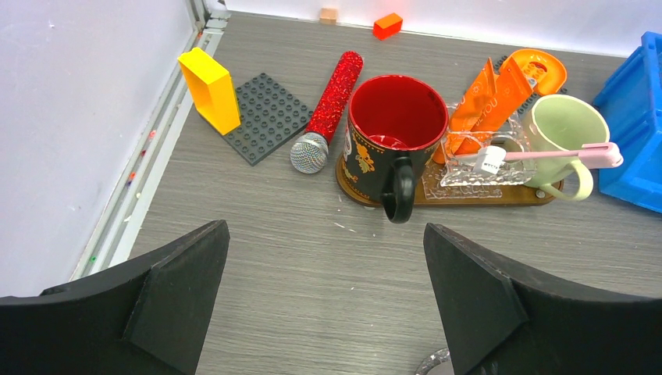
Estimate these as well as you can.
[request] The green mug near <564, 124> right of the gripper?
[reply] Yes
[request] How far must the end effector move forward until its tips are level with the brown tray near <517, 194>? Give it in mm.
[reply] Around 190 millimetres forward.
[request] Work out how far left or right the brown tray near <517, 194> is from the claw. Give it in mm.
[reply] Maybe 246 millimetres to the right.
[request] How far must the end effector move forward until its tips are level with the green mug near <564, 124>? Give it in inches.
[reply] That'd be 9.8 inches.
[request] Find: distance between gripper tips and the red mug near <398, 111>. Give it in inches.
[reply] My estimate: 11.7 inches.
